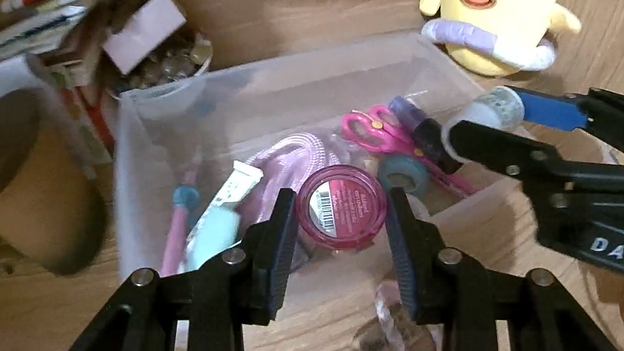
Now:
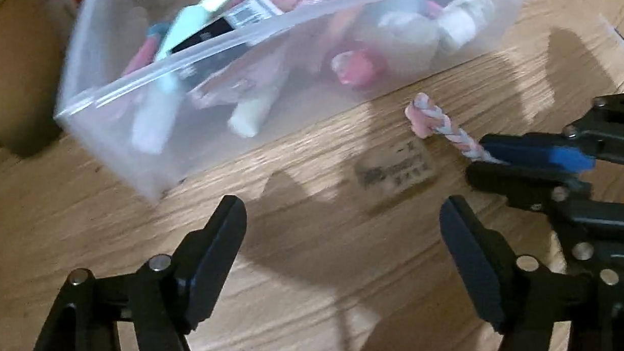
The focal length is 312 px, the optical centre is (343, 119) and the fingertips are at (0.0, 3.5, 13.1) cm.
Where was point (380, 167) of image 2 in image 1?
[380, 339]
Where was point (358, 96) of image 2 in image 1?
[362, 273]
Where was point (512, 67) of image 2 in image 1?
[513, 215]
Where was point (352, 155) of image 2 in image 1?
[357, 324]
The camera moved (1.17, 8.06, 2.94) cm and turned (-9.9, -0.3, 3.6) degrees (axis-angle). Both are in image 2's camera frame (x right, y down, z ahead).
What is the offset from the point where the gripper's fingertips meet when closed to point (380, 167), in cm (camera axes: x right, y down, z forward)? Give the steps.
In image 1: (380, 339)
Lens distortion: too large to triangulate
Estimated depth ~ 15.2 cm
Right of the camera = (x - centre x) * depth / focal length = (380 - 343) * 15.2 / 312 = 1.8 cm
Down from the camera = (y - centre y) * depth / focal length = (167 - 119) * 15.2 / 312 = 2.3 cm
Offset = (right, down, depth) - fingertips = (1.8, 2.3, 15.2) - (0.0, 3.5, 13.1) = (1.8, -1.2, 2.1) cm
Would closing now pinch that exact spot? no
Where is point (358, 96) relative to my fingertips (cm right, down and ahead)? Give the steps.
In image 1: (362, 273)
Lens distortion: too large to triangulate
Estimated depth ~ 16.6 cm
Right of the camera = (x - centre x) * depth / focal length = (358 - 343) * 16.6 / 312 = 0.8 cm
Down from the camera = (y - centre y) * depth / focal length = (96 - 119) * 16.6 / 312 = -1.2 cm
Offset = (right, down, depth) - fingertips = (0.8, -1.2, 16.6) - (0.0, 3.5, 13.1) = (0.8, -4.7, 3.5) cm
Would closing now pinch that exact spot? no
